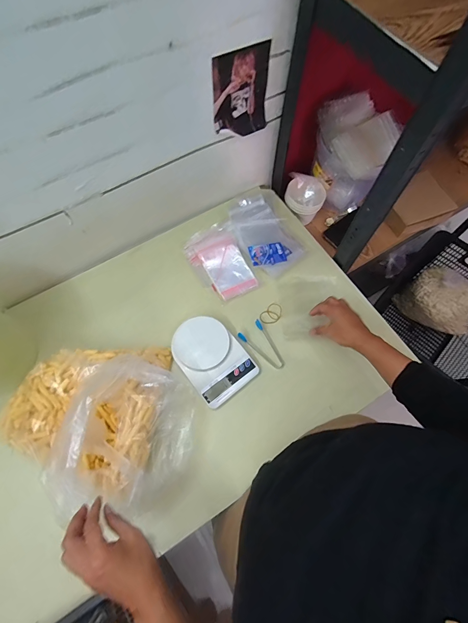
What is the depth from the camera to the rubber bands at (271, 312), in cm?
71.7
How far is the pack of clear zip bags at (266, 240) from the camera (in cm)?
75.3
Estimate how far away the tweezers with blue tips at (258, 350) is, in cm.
68.2
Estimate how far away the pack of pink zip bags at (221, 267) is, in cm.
73.7
